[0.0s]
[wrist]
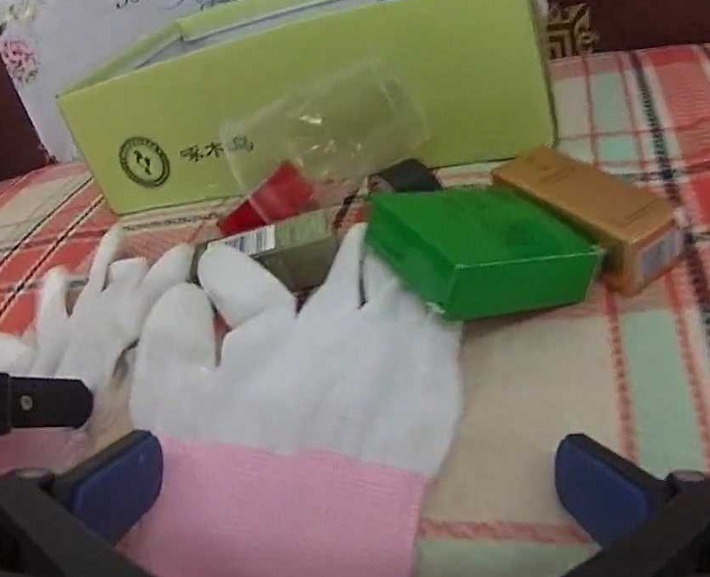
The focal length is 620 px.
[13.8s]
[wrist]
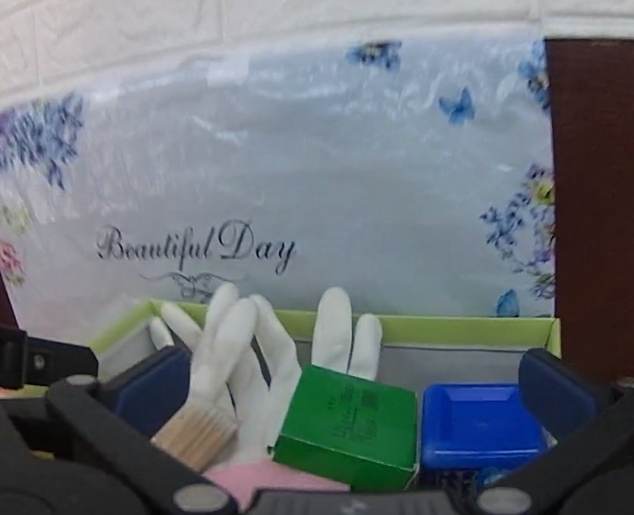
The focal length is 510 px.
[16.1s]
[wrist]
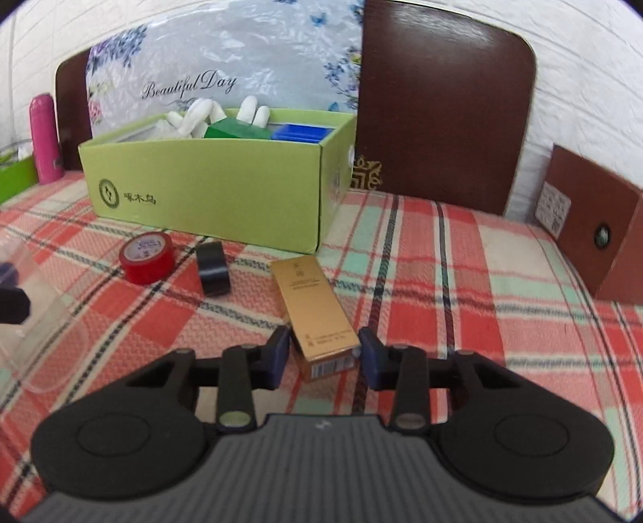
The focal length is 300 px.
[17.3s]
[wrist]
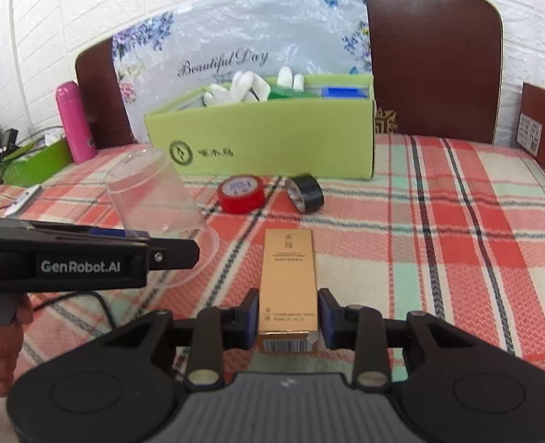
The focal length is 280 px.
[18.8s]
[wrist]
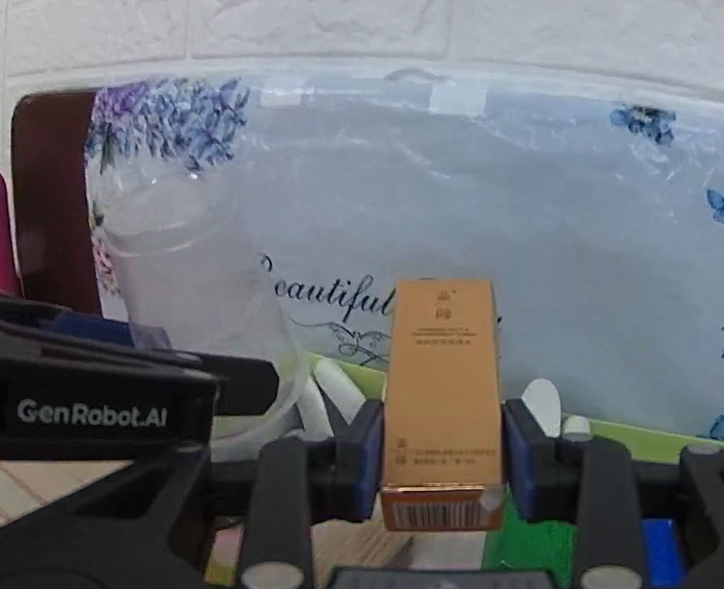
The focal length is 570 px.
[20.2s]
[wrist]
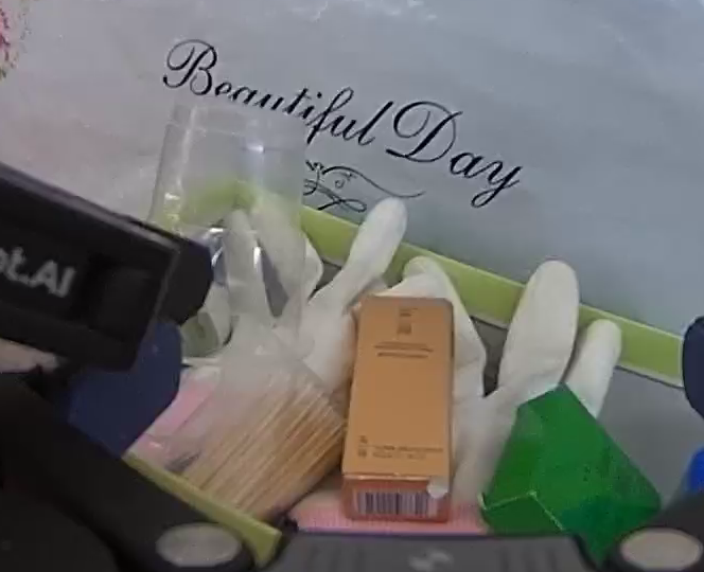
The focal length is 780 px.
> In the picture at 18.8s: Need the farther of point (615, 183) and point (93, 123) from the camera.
The more distant is point (93, 123).
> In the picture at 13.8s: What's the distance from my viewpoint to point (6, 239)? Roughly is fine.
425 mm.
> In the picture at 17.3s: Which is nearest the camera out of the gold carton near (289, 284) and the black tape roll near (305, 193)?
Going with the gold carton.
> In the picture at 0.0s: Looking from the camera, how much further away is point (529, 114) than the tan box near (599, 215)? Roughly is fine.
It's 71 mm farther away.
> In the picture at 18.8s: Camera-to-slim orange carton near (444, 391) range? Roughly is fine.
The camera is 135 mm from the slim orange carton near (444, 391).
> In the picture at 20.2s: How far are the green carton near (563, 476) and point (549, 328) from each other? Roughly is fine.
Roughly 68 mm.
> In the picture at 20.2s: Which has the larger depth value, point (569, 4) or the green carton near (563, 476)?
Point (569, 4).
